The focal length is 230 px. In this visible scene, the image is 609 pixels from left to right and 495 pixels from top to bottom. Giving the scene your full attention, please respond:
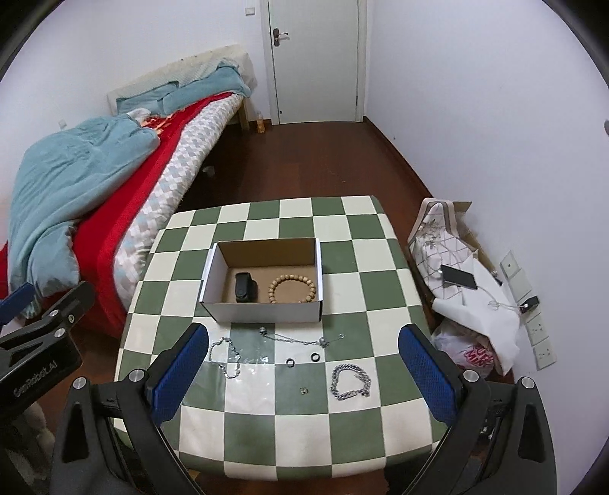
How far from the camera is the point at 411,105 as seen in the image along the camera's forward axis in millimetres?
1168

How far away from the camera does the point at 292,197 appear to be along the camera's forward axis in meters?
1.325

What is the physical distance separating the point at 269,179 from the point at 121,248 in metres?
1.138

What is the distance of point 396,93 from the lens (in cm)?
131.4

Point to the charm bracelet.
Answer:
(227, 356)

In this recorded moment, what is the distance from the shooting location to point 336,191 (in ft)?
4.433

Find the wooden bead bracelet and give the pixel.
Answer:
(292, 289)

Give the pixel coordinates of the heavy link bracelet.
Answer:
[350,382]

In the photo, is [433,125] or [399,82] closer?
[433,125]

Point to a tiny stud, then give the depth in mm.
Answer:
(303, 390), 304 mm

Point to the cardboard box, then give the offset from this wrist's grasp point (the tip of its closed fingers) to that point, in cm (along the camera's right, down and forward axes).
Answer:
[263,310], offset (-6.0, 4.1, 21.0)

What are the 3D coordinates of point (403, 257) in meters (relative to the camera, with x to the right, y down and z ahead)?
(0.206, -0.003, 0.453)

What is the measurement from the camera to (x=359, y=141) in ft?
6.001

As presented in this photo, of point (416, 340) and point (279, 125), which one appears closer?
point (416, 340)

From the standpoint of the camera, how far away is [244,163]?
5.353ft

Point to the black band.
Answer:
(244, 286)

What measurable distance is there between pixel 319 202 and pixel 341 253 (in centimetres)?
16.8

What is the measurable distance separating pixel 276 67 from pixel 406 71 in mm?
1225

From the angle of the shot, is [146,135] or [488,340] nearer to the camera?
[488,340]

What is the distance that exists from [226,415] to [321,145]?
1913 millimetres

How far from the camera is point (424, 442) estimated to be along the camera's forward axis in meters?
0.232

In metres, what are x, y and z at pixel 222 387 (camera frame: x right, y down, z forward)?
(-0.123, 0.198, 0.307)

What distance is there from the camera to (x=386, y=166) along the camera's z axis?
1544 millimetres
